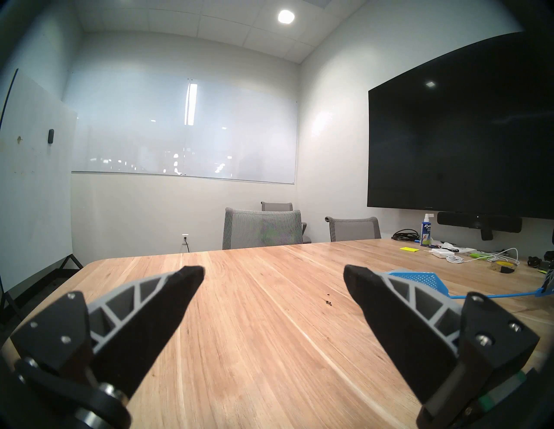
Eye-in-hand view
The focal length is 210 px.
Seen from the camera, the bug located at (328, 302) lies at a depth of 45.8 cm.
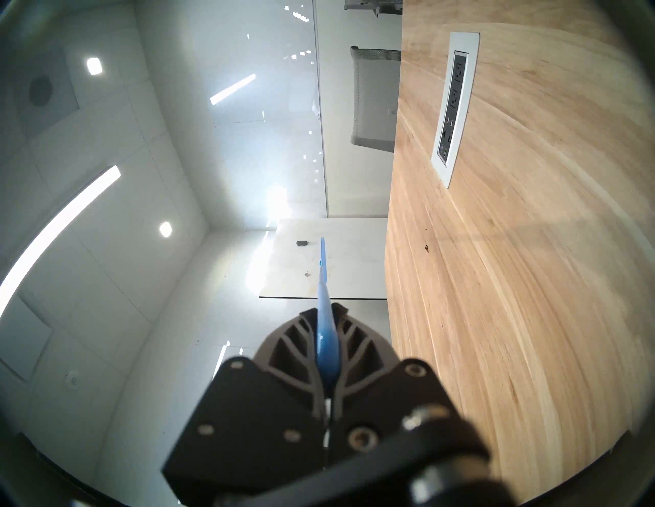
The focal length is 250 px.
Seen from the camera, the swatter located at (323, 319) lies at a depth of 10.5 cm.
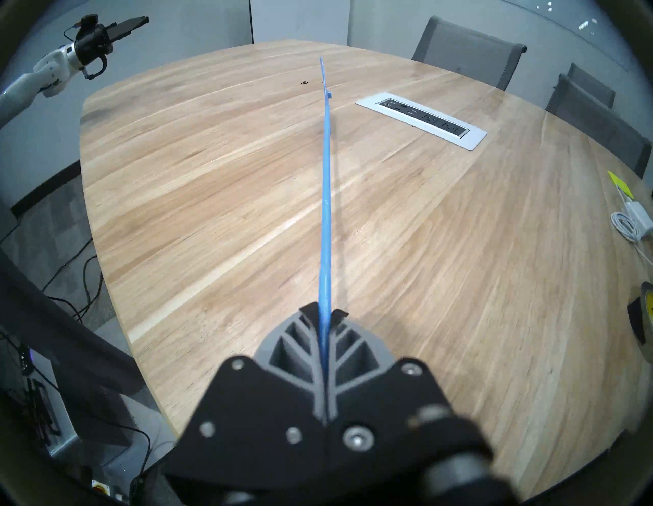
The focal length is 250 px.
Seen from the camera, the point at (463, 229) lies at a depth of 26.9 cm.
